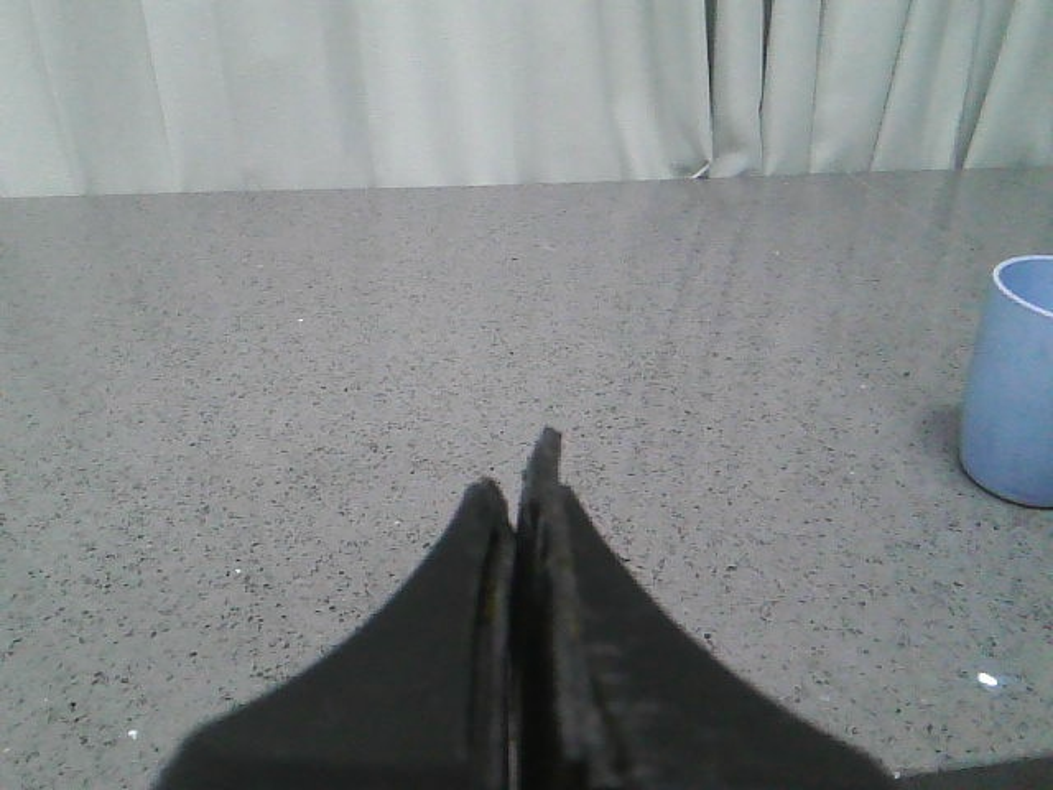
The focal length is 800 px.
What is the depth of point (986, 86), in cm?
84.0
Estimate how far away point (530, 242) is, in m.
0.687
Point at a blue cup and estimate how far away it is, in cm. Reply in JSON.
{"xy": [1007, 412], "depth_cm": 37.9}
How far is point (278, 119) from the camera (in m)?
0.754
